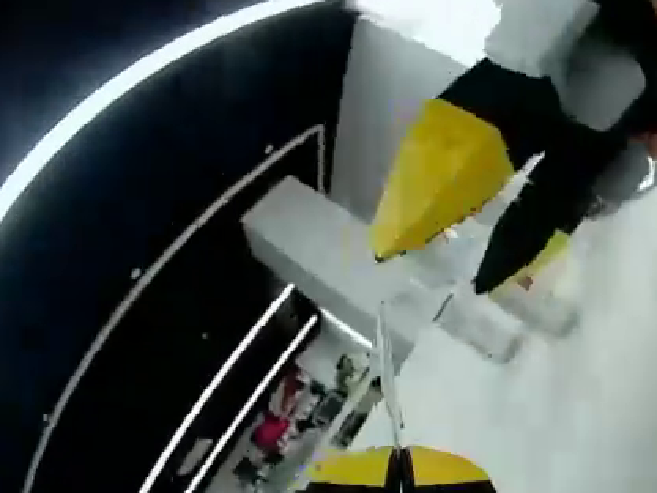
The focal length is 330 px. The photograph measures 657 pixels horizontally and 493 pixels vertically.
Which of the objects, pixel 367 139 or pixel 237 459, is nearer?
pixel 367 139

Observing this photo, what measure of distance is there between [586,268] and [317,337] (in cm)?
509.7

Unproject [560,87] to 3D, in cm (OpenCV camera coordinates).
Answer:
(6.0, -4.7, 6.8)

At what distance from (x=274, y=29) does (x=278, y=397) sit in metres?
4.485

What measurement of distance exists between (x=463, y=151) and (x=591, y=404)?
0.161 m

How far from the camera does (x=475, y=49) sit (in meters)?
1.900

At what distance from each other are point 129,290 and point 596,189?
3129mm

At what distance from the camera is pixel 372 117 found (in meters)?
3.041

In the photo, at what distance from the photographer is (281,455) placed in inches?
151.66

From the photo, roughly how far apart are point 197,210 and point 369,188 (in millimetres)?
1918

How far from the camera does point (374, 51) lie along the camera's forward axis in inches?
98.97

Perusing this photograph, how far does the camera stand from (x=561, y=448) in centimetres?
12.3

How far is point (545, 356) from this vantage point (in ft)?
0.720

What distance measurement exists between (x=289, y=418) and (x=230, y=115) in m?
3.827

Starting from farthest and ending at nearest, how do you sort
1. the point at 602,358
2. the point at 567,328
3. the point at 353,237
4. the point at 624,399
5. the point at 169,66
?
the point at 353,237 → the point at 169,66 → the point at 567,328 → the point at 602,358 → the point at 624,399

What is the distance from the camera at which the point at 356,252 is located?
2990mm

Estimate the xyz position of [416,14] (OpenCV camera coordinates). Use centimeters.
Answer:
(55.0, -178.7, 202.2)

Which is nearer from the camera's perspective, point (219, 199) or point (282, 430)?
point (219, 199)

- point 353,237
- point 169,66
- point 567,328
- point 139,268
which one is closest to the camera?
point 567,328

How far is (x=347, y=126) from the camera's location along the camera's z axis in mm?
3381

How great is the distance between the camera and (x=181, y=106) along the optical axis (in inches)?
82.06

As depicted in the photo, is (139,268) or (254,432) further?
(254,432)

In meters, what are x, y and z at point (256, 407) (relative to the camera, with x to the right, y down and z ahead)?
(-1.138, 2.267, 4.379)
